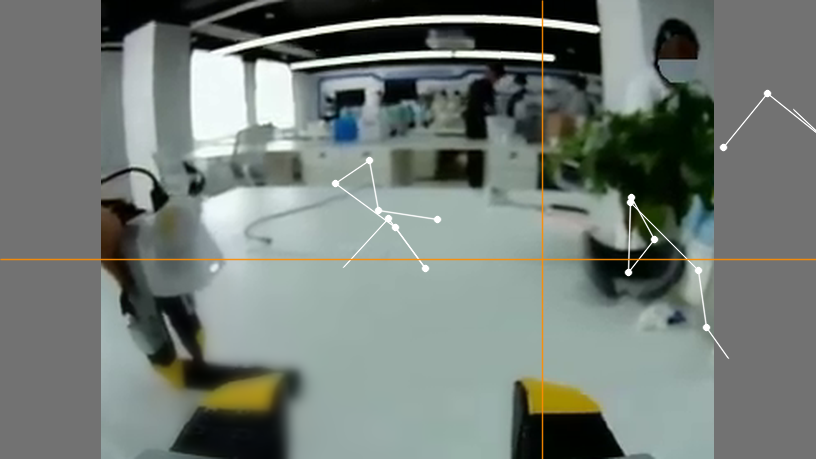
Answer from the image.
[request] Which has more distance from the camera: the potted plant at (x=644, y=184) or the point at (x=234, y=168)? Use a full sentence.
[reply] Comparing the potted plant at (x=644, y=184) and the point at (x=234, y=168), the more distant object is the point at (x=234, y=168).
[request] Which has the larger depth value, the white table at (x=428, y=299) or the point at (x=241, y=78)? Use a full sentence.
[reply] Measured from the camera, the farther of the white table at (x=428, y=299) and the point at (x=241, y=78) is the point at (x=241, y=78).
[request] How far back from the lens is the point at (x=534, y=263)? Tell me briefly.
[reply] The point at (x=534, y=263) is at a depth of 0.58 metres.
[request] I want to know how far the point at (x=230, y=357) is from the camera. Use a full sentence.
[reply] Relative to the camera, the point at (x=230, y=357) sits at a depth of 0.34 metres.
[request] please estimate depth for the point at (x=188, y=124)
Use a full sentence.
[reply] The camera is separated from the point at (x=188, y=124) by 3.99 metres.
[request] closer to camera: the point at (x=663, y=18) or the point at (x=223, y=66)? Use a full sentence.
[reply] Between the point at (x=223, y=66) and the point at (x=663, y=18), the nearer to the camera turns out to be the point at (x=663, y=18).
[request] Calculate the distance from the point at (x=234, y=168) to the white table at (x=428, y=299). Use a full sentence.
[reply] The direct distance between the point at (x=234, y=168) and the white table at (x=428, y=299) works out to 3.04 metres.
